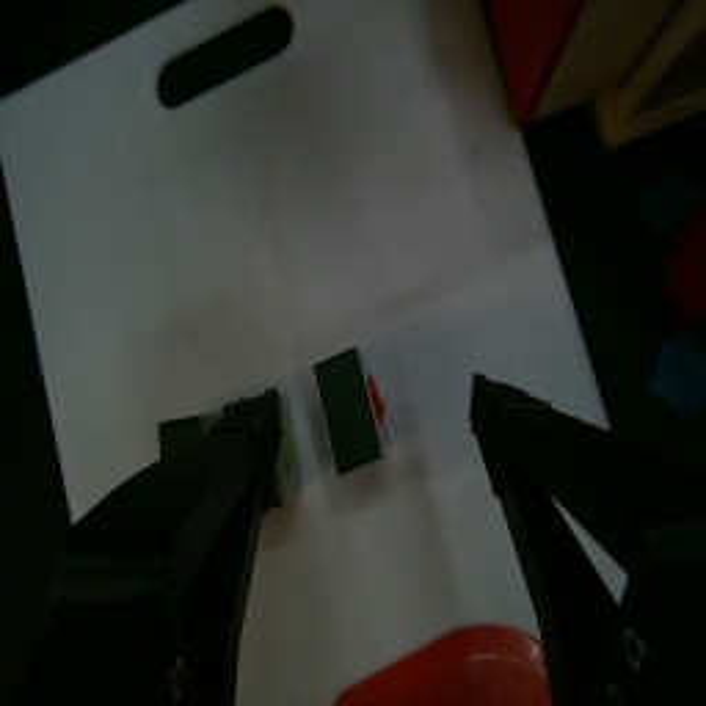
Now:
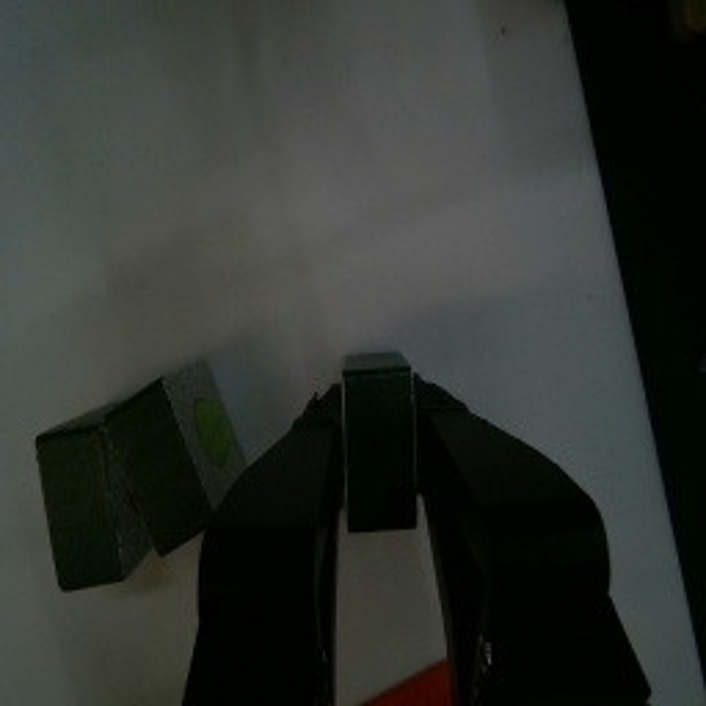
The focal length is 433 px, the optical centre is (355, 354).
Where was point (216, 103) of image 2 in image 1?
[281, 210]
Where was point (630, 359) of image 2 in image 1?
[589, 382]
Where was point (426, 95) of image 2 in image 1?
[423, 197]
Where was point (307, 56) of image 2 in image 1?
[342, 177]
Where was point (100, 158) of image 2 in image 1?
[204, 248]
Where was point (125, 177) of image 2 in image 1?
[219, 260]
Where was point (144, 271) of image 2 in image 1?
[229, 322]
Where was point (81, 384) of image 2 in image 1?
[181, 402]
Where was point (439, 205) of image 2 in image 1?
[435, 271]
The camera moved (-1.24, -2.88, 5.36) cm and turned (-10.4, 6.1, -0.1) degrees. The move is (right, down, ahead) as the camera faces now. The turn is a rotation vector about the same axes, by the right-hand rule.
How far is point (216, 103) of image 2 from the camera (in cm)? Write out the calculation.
Match in image 1: (281, 210)
Lens distortion: small, but non-square pixels can throw off triangulation
Depth by eye ~ 14.7 cm
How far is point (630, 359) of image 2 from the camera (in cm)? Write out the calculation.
Match in image 1: (589, 382)
Lens distortion: small
Corrected for the turn = (589, 382) rotated by (10.4, -6.1, 0.1) degrees = (533, 304)
Parallax in x = 533 - 630 = -97 px
Pixels from centre = 533 - 355 = 178 px
Depth = (focal length * move right - pixels from centre * move ahead) / parallax = (433 * (-1.24) - 178 * 5.36) / (-97) = (-536.92 - 954.08) / (-97) = -1491 / (-97) = 15.4 cm
